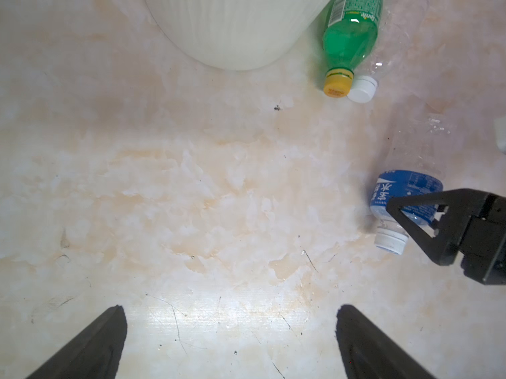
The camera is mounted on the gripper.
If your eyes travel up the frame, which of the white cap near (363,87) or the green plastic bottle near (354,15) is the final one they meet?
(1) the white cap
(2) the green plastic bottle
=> (2) the green plastic bottle
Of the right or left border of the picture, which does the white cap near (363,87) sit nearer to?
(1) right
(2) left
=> (1) right
